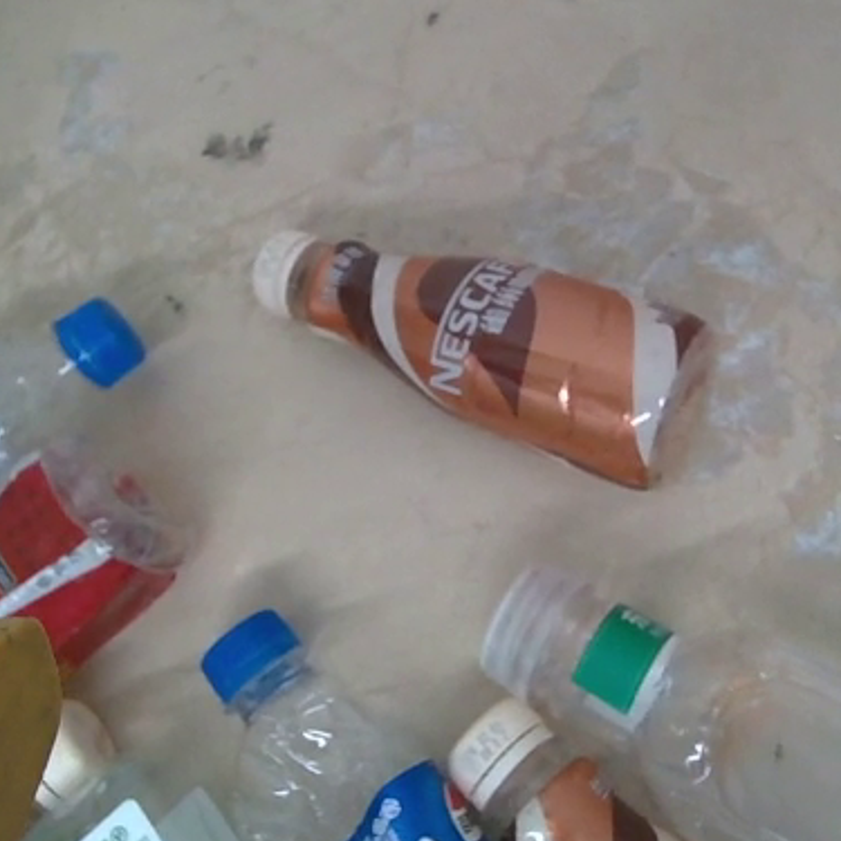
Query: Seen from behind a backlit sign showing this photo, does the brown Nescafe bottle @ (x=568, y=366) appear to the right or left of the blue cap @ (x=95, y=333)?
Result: Left.
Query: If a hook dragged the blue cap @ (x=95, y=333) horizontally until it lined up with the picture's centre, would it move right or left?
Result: Right.
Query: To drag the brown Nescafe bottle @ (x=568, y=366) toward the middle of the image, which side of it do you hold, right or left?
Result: Left.
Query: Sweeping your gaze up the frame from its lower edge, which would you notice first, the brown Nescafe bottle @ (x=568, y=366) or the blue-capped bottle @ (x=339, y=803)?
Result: The blue-capped bottle.
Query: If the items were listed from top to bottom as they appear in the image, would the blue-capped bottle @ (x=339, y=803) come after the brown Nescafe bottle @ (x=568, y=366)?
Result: Yes.
